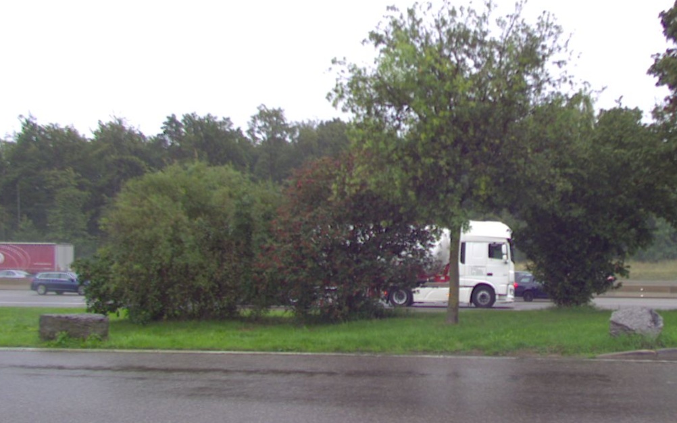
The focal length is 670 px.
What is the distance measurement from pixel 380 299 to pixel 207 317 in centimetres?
514

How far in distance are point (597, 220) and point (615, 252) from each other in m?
1.04

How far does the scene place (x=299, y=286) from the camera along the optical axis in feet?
52.7

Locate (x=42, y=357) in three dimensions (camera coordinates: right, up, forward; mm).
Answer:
(-5330, -2601, 13043)

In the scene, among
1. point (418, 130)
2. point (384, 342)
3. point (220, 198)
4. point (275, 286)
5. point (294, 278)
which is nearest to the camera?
point (384, 342)

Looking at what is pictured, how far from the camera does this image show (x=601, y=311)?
16.3m

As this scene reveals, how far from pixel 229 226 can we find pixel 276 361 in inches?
327

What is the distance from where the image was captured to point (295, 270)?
16.0 meters

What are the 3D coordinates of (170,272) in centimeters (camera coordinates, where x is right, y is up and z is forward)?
(-403, -147, 1715)

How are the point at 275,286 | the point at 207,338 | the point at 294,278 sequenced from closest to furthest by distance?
the point at 207,338
the point at 294,278
the point at 275,286

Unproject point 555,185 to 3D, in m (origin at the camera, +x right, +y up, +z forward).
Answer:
(5.28, 0.65, 15.98)

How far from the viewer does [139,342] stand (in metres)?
14.0

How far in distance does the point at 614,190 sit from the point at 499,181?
13.8 feet

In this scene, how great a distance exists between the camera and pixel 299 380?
15.9 metres

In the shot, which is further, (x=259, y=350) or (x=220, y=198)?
(x=220, y=198)

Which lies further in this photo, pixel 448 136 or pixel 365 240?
pixel 365 240

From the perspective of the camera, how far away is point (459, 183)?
13.5 meters

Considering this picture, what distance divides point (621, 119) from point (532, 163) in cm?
439

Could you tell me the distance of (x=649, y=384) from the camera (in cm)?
1073

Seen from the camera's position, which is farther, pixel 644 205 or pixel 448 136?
pixel 644 205

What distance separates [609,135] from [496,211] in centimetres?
346

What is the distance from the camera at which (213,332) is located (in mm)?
16627

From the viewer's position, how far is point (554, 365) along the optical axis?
1079 cm
